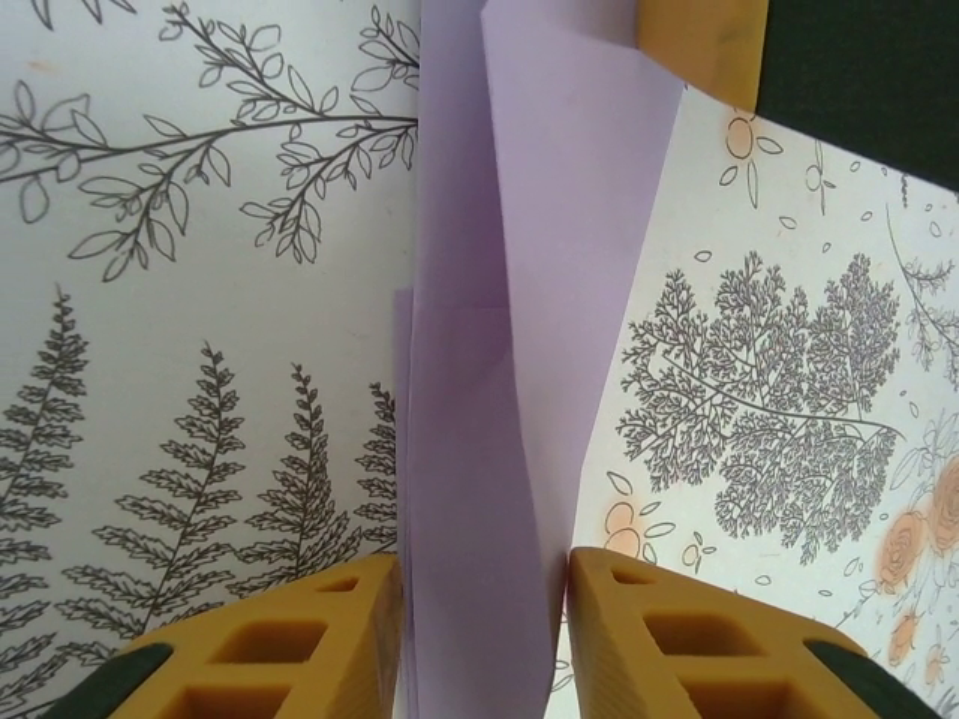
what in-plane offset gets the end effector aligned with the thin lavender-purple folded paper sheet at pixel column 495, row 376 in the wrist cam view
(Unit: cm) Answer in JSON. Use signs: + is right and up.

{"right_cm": 0.2, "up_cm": 2.6}

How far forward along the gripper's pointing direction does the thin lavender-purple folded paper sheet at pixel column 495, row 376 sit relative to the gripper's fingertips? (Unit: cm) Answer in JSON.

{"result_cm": 1.9}

